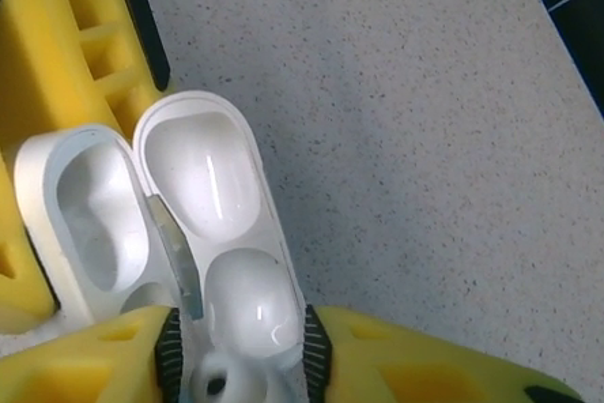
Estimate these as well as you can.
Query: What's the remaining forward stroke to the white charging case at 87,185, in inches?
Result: 0.5 in
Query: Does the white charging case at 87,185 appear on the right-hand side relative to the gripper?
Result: no
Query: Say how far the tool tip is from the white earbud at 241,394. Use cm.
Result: 1.0 cm
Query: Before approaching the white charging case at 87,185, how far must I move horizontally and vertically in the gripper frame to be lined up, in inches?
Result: left by 1.1 in / up by 0.9 in
